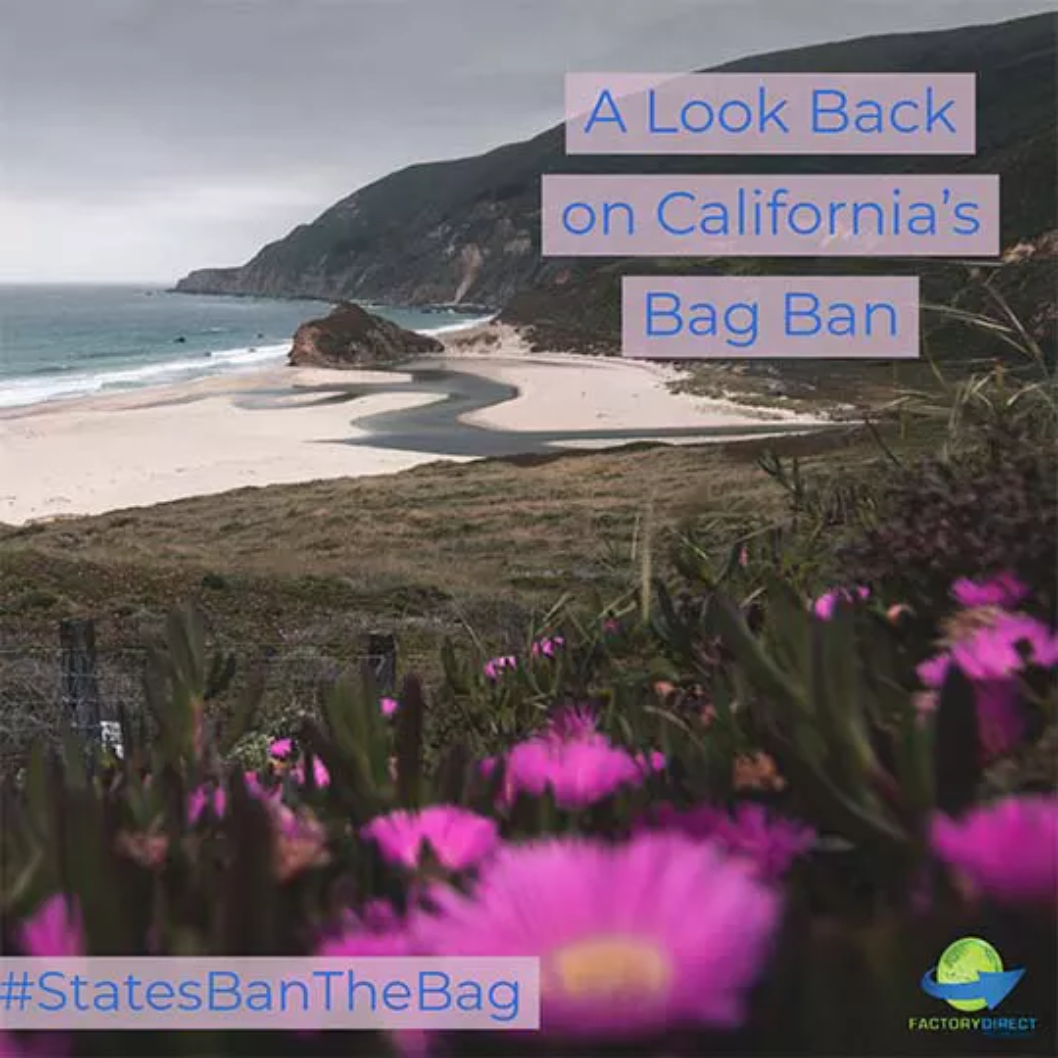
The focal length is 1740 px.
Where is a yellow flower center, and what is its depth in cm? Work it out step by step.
Location: (610, 968)
Endpoints: (549, 968), (671, 966)
Span in the image = √((671 − 549)² + (968 − 966)²) = 122 px
Actual span ≈ 2.9 cm
Distance from the camera = focal length × actual span / span in the image = 1740 × 2.9 / 122 = 41.4 cm
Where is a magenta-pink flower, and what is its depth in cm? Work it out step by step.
Location: (620, 933)
Endpoints: (424, 917), (769, 945)
Span in the image = √((769 − 424)² + (945 − 917)²) = 346 px
Actual span ≈ 8.4 cm
Distance from the camera = focal length × actual span / span in the image = 1740 × 8.4 / 346 = 42.2 cm
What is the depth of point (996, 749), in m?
0.472
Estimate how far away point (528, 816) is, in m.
0.470
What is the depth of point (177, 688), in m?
0.534
